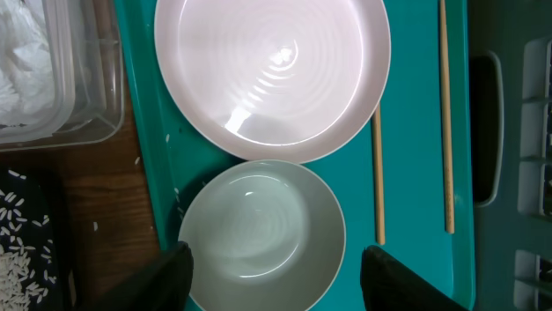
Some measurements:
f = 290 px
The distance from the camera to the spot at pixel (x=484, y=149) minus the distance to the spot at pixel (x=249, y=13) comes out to 61 mm.
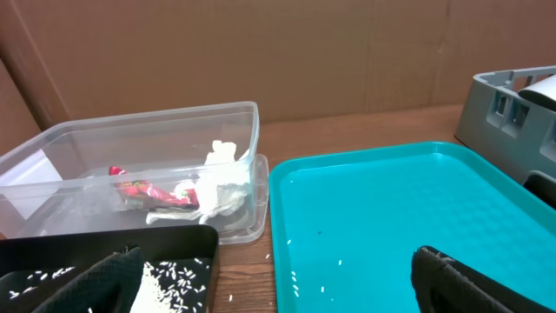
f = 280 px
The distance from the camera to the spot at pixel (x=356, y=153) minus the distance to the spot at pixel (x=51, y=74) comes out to -118 mm.
